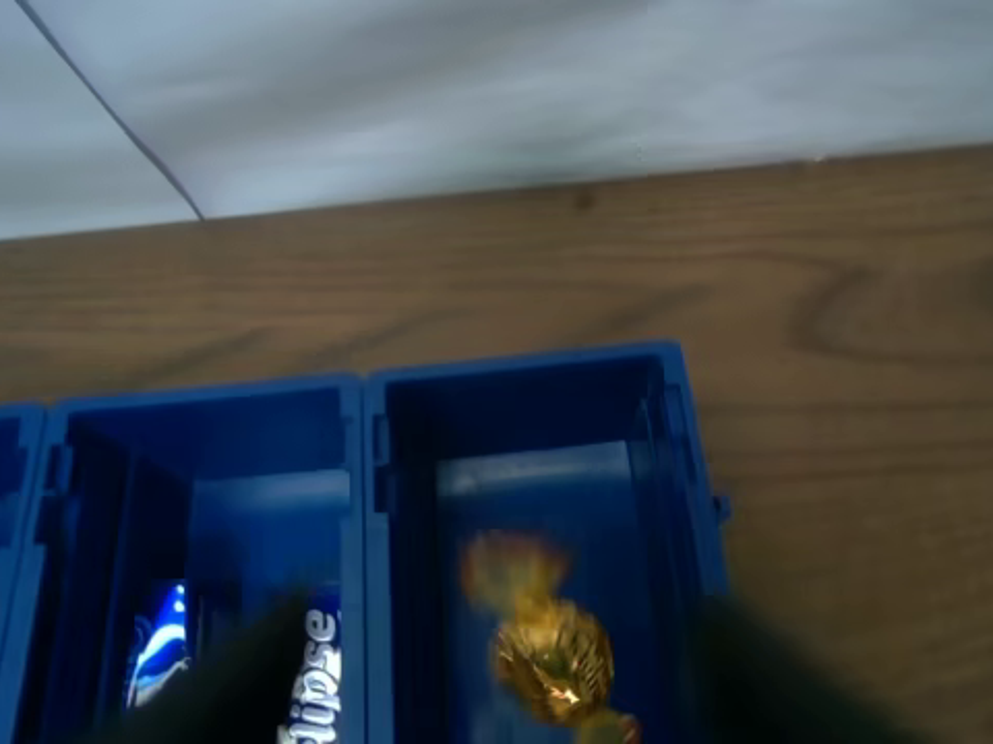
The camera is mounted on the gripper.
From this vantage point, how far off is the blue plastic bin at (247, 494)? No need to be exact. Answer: 11 inches
